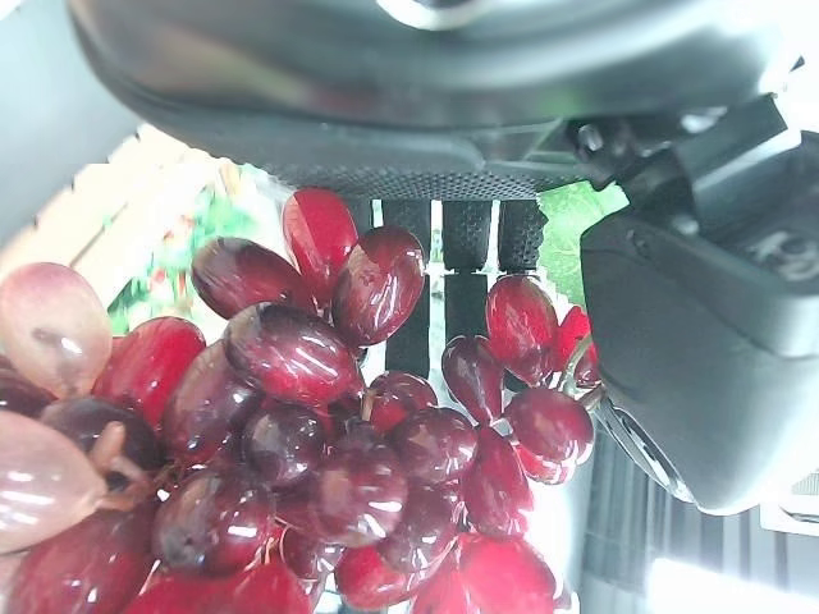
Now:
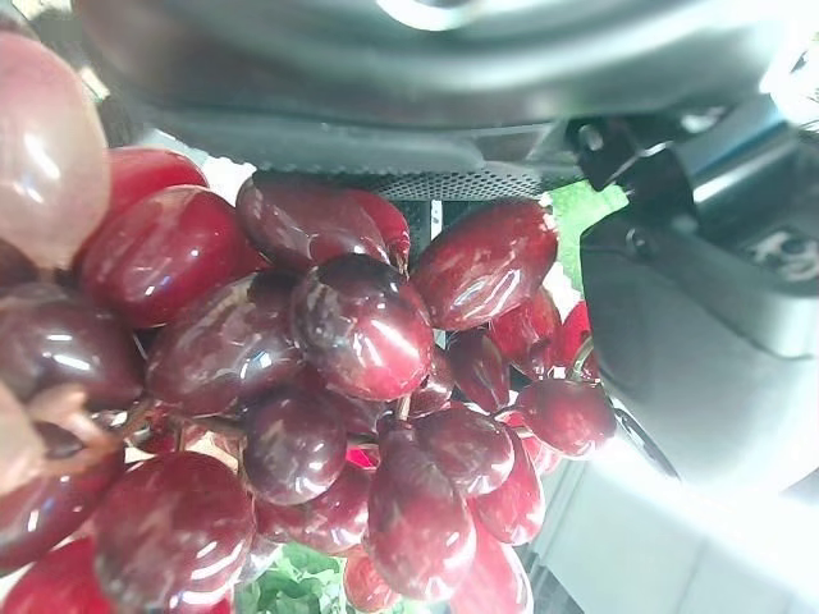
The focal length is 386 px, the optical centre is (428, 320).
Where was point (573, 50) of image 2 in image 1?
on the gripper
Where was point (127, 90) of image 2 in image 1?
moved
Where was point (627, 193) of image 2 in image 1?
on the gripper
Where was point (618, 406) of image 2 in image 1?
on the gripper
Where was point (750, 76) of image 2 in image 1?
on the gripper
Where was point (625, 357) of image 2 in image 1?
on the gripper
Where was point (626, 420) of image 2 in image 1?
on the gripper
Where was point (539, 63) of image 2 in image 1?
on the gripper
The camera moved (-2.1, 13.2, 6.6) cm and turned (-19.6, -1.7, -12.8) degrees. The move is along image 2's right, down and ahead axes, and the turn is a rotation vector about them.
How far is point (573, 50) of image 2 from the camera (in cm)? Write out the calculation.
In image 1: it moves with the camera, so can't triangulate
Depth by eye ≈ 4.2 cm
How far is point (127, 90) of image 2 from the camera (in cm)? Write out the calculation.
In image 1: it moved, so can't triangulate
Depth by eye ≈ 5.1 cm
